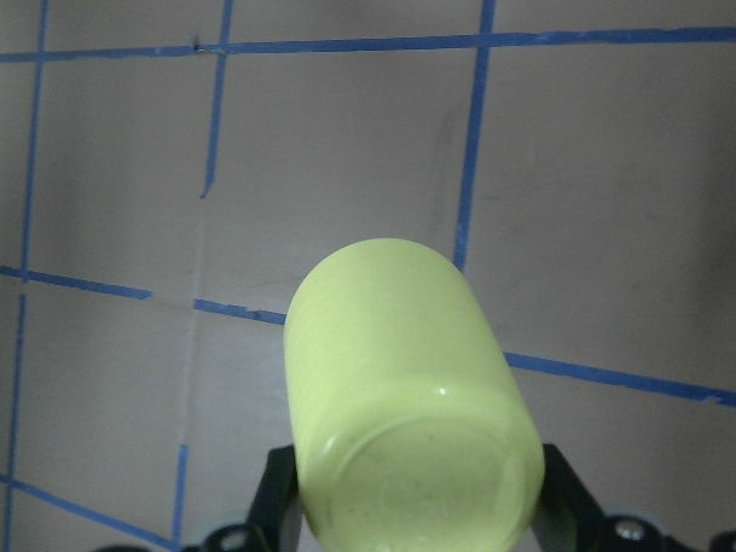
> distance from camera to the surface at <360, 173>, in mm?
464 millimetres
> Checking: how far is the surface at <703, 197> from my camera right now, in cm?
36.8 centimetres
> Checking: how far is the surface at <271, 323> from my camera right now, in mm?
499 millimetres
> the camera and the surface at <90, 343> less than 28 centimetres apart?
no
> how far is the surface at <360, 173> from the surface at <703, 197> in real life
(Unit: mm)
249 millimetres
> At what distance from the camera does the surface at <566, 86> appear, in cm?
40.1 centimetres
